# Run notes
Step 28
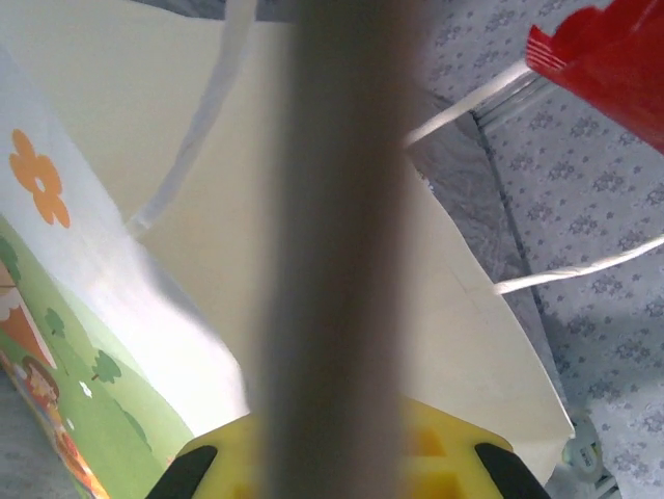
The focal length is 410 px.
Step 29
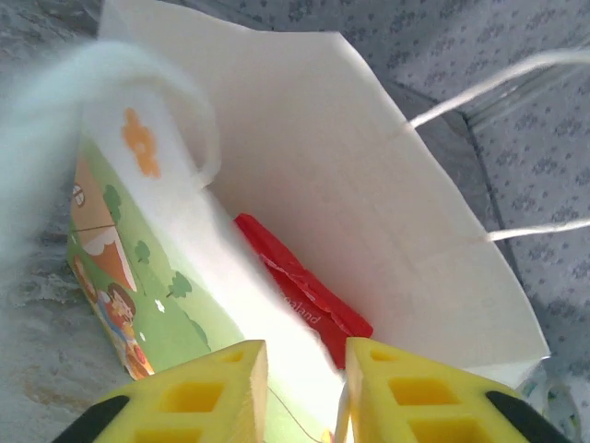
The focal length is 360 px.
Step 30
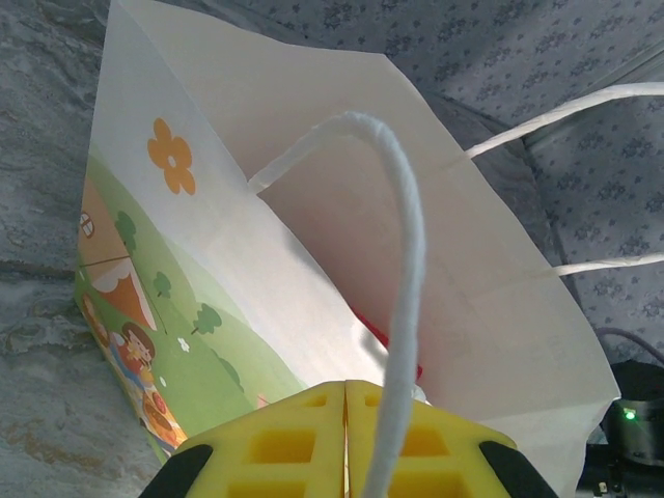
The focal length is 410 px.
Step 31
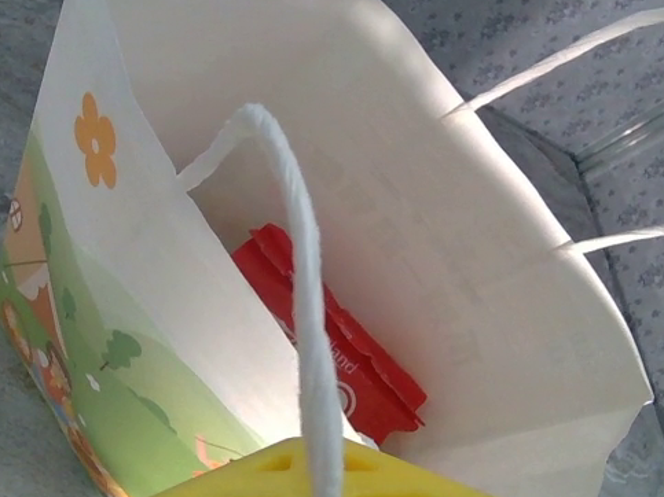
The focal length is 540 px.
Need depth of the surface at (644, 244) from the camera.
Approximately 912 millimetres.
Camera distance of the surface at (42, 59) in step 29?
I'd say 362 millimetres.
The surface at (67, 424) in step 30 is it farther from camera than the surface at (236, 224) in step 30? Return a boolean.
true
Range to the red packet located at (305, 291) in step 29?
The depth is 235 millimetres.
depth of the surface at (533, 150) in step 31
Its depth is about 892 millimetres.
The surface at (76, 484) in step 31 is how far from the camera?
308 millimetres or so.
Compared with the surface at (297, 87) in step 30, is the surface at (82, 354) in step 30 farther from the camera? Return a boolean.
true
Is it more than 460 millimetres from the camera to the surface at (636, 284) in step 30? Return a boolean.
true
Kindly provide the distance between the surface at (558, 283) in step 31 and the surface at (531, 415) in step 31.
It comes to 62 millimetres.
